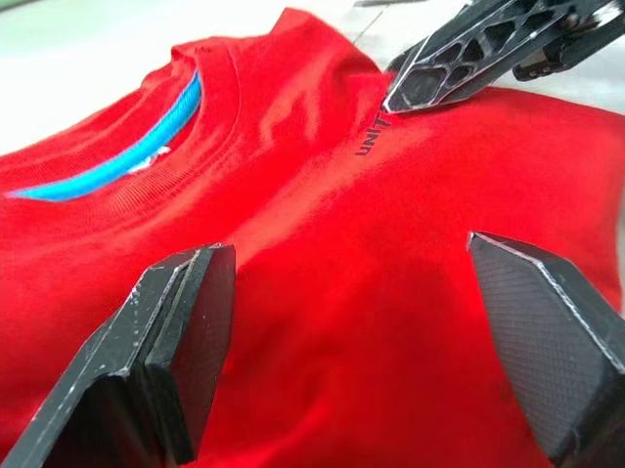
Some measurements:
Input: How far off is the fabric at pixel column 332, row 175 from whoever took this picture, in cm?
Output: 13.2 cm
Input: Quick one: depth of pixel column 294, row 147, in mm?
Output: 145 mm
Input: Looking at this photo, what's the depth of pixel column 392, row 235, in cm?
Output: 11.6 cm
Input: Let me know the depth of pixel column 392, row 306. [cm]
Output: 10.4 cm
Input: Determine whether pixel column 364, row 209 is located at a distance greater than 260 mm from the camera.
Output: no
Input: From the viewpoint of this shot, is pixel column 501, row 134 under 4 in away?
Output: no
